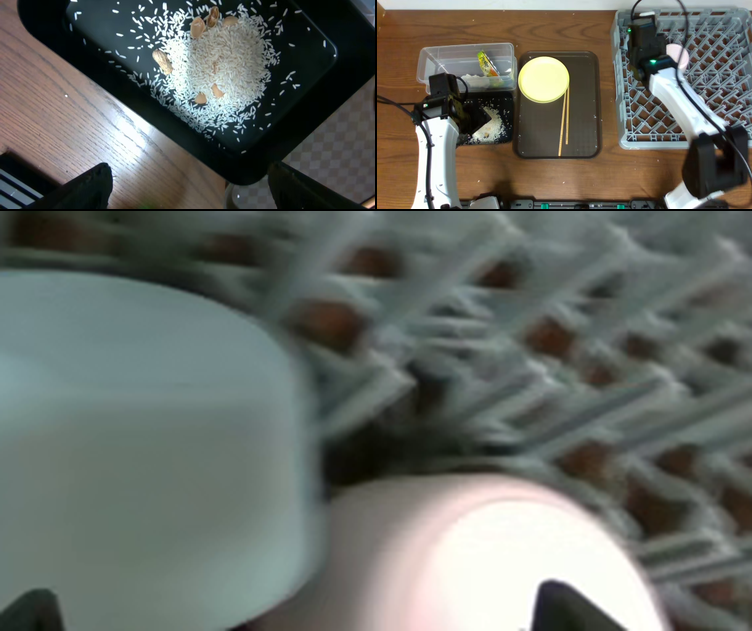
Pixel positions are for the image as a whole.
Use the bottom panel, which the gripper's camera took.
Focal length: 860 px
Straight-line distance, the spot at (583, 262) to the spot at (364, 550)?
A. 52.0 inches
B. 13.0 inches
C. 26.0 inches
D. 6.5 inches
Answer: D. 6.5 inches
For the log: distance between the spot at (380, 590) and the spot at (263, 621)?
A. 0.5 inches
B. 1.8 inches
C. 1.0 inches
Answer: B. 1.8 inches
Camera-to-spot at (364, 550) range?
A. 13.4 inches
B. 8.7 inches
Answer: B. 8.7 inches
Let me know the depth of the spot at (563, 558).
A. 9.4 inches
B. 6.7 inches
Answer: A. 9.4 inches
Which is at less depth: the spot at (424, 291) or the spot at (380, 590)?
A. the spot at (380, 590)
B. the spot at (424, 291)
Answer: A. the spot at (380, 590)
